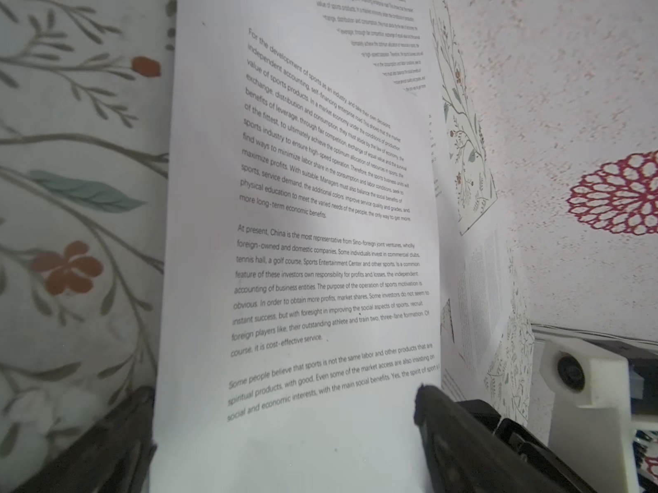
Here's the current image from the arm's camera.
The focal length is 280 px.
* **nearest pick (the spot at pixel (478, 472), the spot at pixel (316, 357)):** The spot at pixel (478, 472)
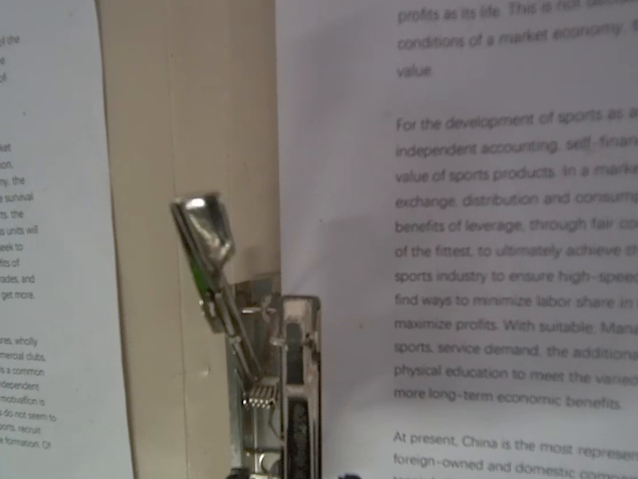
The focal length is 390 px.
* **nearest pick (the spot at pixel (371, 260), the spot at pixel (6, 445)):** The spot at pixel (371, 260)
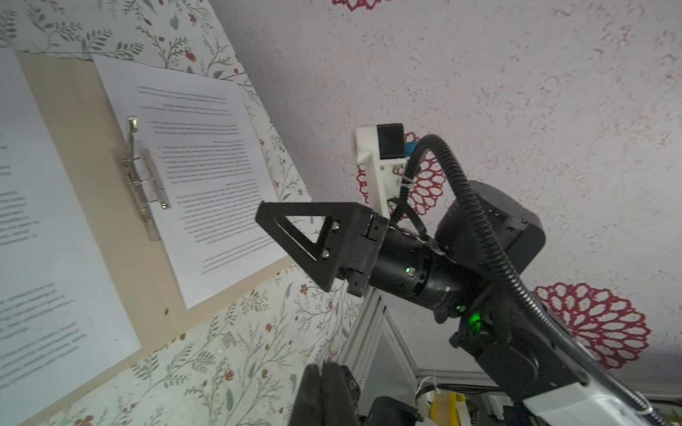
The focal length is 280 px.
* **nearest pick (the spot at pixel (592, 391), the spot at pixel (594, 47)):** The spot at pixel (592, 391)
